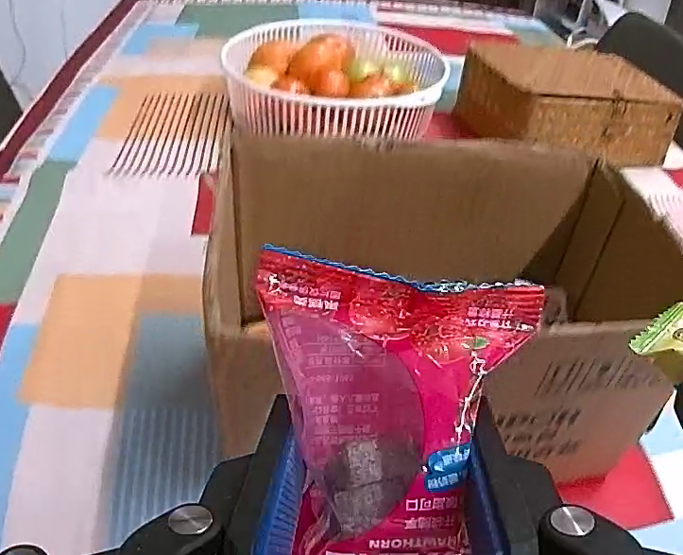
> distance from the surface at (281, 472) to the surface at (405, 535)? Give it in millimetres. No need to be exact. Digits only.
28
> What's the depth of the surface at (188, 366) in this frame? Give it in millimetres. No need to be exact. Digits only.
378
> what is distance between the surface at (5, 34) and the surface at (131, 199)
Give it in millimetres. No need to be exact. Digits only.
1268
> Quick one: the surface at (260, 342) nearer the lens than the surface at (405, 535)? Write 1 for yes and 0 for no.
0
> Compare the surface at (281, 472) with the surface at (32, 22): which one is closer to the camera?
surface at (281, 472)
